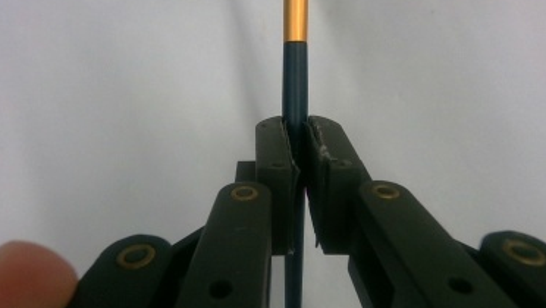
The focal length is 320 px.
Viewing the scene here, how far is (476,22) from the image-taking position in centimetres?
16.3

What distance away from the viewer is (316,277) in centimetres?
13.7

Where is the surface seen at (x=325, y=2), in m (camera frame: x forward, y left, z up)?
(0.157, -0.026, 0.075)

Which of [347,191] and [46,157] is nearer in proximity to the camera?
[347,191]

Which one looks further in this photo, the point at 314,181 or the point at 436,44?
the point at 436,44

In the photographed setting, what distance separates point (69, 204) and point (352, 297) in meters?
0.13

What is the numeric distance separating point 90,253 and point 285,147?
0.10m

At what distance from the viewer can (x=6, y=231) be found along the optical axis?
130 millimetres

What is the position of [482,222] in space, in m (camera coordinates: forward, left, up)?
(0.147, -0.097, -0.032)

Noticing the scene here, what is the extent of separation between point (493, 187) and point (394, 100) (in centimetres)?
6.2

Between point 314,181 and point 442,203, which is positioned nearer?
point 314,181

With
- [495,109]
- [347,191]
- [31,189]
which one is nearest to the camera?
[347,191]

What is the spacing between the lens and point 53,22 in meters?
0.14

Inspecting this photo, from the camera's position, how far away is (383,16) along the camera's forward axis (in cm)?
15.9

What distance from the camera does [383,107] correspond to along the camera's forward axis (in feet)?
0.50

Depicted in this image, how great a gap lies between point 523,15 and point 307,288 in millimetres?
177

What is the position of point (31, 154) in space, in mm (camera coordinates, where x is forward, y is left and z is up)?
(136, 103, 0)

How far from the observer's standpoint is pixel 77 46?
144 millimetres

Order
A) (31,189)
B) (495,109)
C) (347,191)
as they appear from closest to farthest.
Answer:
(347,191) < (31,189) < (495,109)

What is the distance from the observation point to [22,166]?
0.14 m

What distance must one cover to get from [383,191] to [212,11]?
12.3 cm

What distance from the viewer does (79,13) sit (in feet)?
0.48

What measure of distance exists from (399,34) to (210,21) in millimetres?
93
